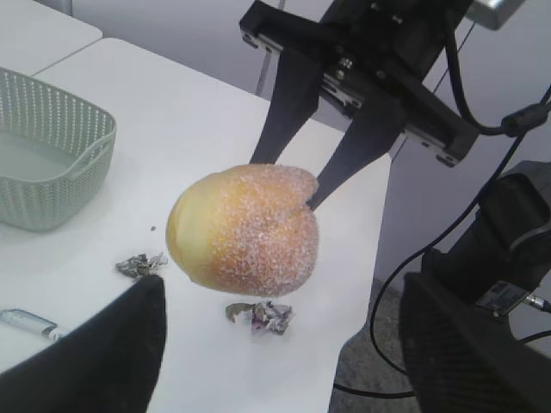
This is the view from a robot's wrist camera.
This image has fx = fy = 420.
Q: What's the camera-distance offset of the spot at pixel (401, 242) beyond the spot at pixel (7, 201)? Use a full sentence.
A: Taking the spot at pixel (7, 201) as the reference, the spot at pixel (401, 242) is farther away by 75.4 cm.
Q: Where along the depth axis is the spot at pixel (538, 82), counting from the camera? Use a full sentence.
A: From the lens, the spot at pixel (538, 82) is about 81.1 cm away.
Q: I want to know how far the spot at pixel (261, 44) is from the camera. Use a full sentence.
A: The spot at pixel (261, 44) sits 24.4 cm from the camera.
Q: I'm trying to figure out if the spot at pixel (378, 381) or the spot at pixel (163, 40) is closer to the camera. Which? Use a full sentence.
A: Of the spot at pixel (378, 381) and the spot at pixel (163, 40), nearest the camera position is the spot at pixel (163, 40).
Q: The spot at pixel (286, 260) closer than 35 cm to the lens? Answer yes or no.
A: yes
